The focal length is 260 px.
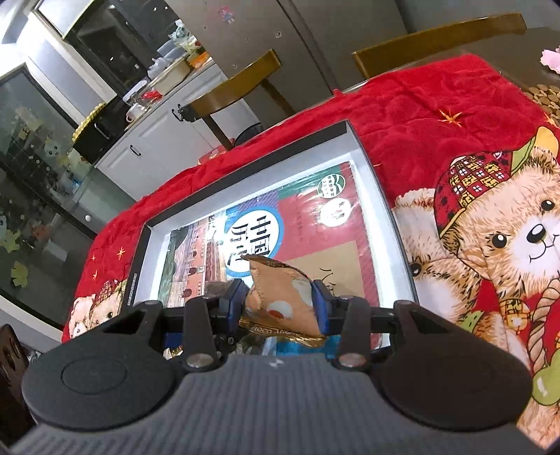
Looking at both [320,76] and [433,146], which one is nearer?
[433,146]

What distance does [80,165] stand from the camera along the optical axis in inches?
70.11

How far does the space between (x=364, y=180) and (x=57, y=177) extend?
232.6cm

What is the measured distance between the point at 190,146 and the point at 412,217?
5.912ft

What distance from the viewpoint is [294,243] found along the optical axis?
24.1cm

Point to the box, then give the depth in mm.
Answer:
[250, 178], 306 mm

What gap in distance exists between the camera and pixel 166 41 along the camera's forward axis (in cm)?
149.5

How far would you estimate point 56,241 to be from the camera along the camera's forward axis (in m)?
1.38

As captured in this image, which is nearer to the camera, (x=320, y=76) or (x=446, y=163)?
(x=446, y=163)

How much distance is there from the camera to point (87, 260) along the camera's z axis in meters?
0.56

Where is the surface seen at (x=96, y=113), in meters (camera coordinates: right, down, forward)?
(-1.371, -0.821, 1.504)

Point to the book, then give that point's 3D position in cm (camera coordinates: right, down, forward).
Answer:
(315,238), at (3.4, 1.5, 23.2)

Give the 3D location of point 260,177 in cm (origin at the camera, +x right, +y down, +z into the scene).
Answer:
(-1.9, -5.1, 30.3)

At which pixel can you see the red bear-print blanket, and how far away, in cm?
(438,116), 23.6 cm

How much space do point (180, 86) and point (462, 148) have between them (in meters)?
1.66

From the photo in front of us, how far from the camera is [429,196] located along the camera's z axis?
191 millimetres

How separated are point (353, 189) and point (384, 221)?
0.05 metres

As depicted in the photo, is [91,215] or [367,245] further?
[91,215]

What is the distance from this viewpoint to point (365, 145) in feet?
0.88

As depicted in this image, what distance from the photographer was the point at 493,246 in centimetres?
14.1
